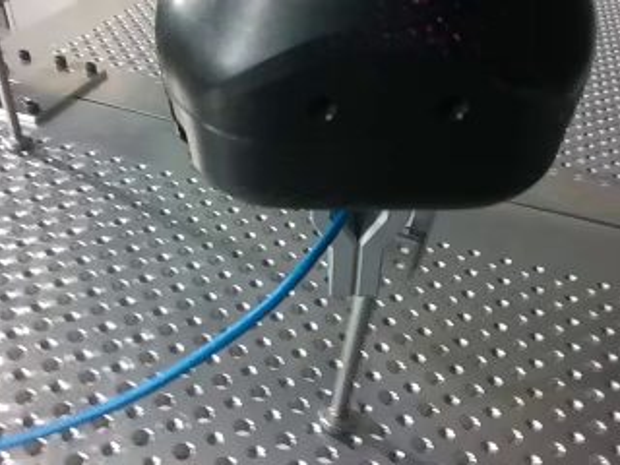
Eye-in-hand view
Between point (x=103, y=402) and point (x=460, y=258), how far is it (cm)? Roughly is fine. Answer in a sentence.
The distance is about 23 cm.

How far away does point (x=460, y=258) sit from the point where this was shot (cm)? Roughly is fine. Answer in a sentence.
It's about 38 cm away.

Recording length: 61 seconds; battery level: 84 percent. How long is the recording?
The recording is 61 seconds long.

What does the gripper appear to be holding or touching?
A thin metal rod

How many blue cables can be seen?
One

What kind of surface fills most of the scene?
Metal with many holes

